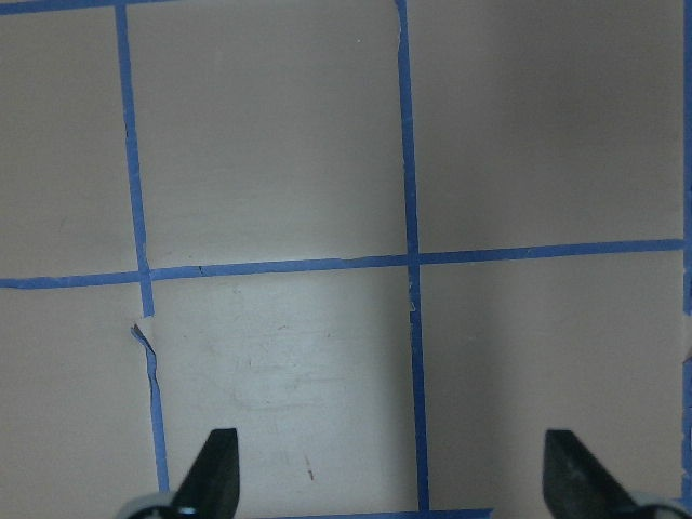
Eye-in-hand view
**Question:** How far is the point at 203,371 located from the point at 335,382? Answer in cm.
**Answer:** Approximately 12.0 centimetres

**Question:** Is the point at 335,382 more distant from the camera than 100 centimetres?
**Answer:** No

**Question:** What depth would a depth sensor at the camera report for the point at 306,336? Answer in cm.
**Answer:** Approximately 45.2 centimetres

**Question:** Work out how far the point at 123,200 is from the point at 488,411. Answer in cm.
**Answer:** Approximately 37.7 centimetres

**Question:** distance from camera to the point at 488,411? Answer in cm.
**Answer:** Approximately 45.4 centimetres

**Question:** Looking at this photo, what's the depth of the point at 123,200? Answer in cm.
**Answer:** Approximately 44.4 centimetres

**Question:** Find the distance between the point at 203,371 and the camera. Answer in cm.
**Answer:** Approximately 45.7 centimetres

